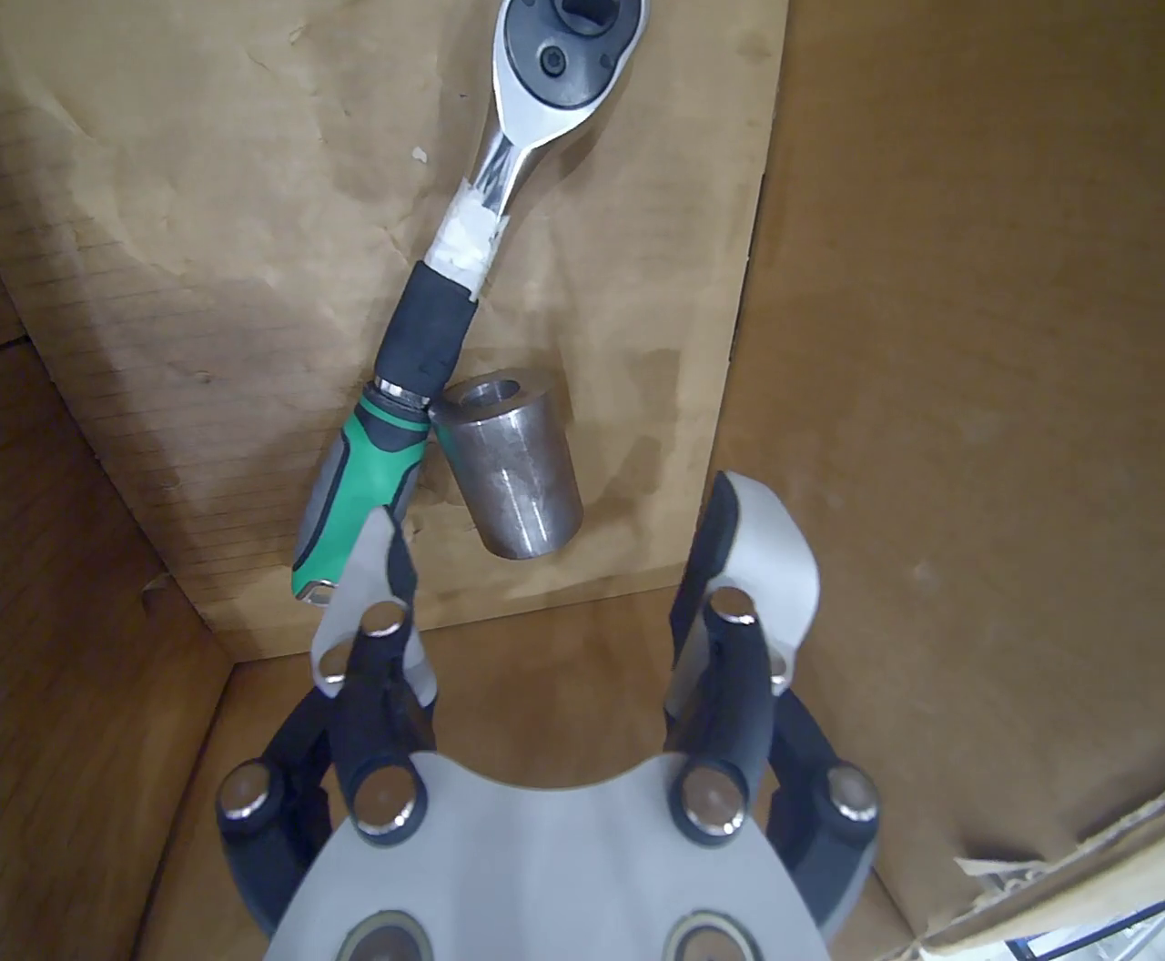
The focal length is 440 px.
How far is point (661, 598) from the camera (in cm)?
22.5
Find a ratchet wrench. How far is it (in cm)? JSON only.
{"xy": [437, 318], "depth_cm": 11.9}
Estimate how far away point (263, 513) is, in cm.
15.3
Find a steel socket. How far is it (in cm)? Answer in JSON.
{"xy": [510, 464], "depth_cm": 12.9}
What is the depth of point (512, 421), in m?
0.123
